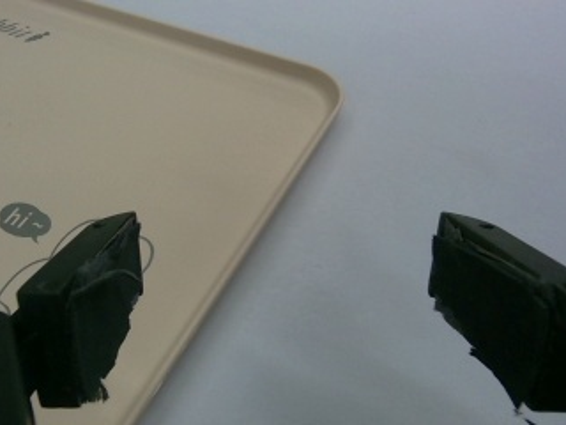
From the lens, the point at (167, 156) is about 22.3 centimeters away.
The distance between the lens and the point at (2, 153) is 21.8 centimeters.
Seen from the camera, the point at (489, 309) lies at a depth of 8.0 centimeters.
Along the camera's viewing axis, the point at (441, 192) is 22.0 centimeters out.
